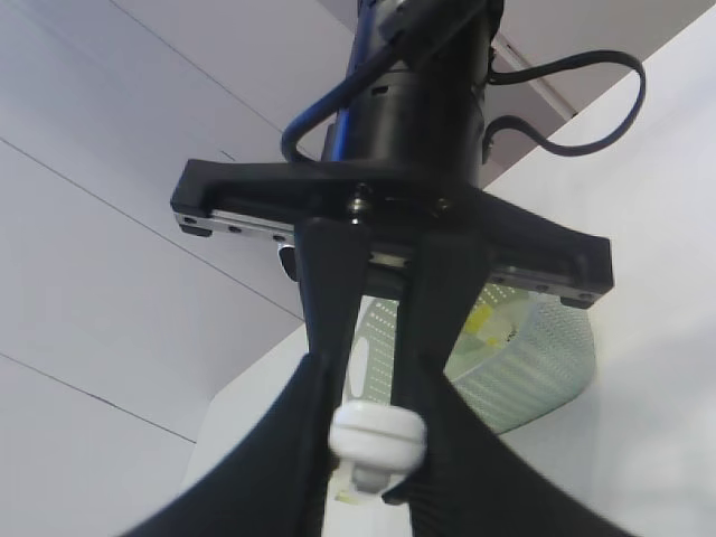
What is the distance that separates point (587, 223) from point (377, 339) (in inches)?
9.04

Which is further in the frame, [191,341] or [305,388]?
[191,341]

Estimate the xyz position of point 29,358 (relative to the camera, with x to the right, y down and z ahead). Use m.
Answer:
(-0.520, 0.171, 0.875)

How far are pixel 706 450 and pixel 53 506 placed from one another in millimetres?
841

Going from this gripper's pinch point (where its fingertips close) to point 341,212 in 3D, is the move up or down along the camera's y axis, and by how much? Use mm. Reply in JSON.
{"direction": "up", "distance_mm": 44}

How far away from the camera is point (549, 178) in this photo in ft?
1.96

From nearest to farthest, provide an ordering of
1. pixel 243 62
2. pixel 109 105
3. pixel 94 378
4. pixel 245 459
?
1. pixel 245 459
2. pixel 94 378
3. pixel 109 105
4. pixel 243 62

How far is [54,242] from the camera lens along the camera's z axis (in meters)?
1.00

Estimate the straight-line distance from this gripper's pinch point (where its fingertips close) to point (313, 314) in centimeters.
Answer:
5.2

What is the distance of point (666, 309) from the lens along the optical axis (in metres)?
0.40

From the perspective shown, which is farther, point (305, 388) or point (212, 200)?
point (212, 200)

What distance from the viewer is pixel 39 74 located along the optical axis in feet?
3.85

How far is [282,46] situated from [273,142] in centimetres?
27.5

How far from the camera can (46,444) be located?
32.78 inches

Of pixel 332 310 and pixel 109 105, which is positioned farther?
pixel 109 105

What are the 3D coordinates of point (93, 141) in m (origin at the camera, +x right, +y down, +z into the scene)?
(-0.564, -0.230, 1.177)

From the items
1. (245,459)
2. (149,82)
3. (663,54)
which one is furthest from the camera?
(149,82)

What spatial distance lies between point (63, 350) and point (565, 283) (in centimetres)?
93.5

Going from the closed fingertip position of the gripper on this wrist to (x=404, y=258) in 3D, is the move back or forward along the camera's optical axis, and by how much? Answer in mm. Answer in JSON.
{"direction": "forward", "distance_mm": 63}

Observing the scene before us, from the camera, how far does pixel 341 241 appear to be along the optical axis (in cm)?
17.1

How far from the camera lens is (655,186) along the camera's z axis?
0.47 m

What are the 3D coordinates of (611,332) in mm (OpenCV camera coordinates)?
(193, 64, 425)

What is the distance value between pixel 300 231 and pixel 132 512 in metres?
0.88

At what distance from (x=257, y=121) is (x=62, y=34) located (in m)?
0.53

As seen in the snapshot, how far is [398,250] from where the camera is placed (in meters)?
0.18

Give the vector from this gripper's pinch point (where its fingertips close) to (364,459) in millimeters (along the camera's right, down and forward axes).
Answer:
(-2, 1, -34)

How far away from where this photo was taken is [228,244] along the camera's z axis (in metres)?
1.29
